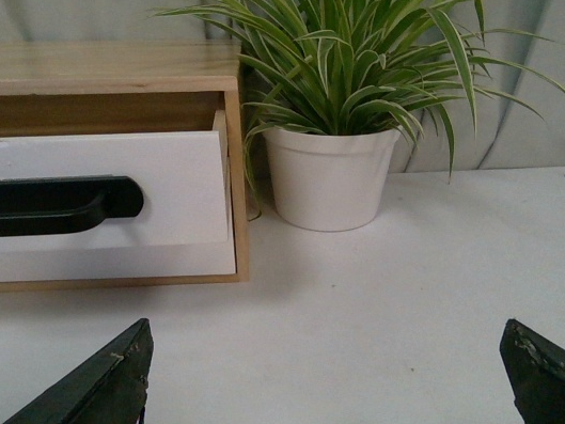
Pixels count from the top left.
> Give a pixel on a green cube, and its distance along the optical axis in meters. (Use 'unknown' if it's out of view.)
unknown
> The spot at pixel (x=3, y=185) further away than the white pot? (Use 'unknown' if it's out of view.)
no
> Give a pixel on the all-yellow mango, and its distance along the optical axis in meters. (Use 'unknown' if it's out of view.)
unknown
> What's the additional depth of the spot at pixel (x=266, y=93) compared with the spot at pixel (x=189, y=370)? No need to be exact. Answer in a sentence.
Relative to the spot at pixel (x=189, y=370), the spot at pixel (x=266, y=93) is further back by 0.19 m.
